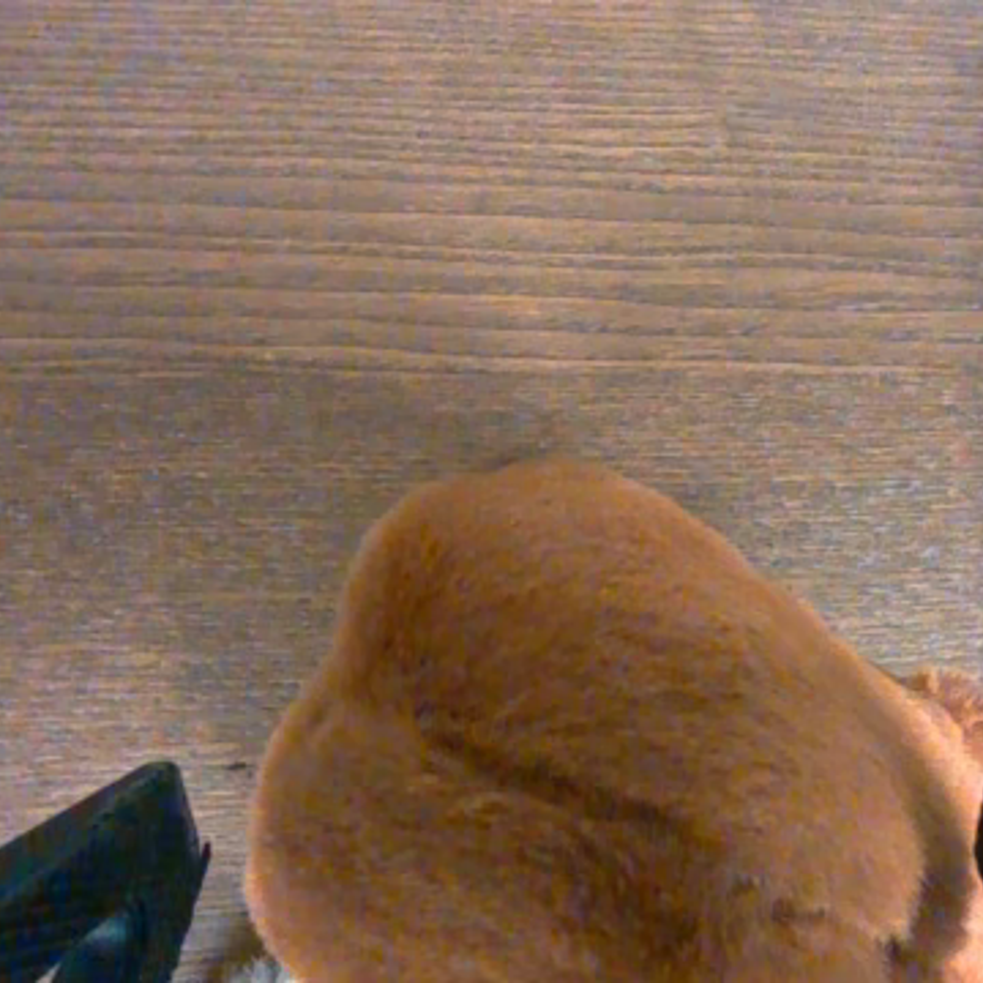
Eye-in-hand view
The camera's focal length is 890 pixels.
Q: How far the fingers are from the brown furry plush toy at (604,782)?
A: Estimated at 1.0 centimetres.
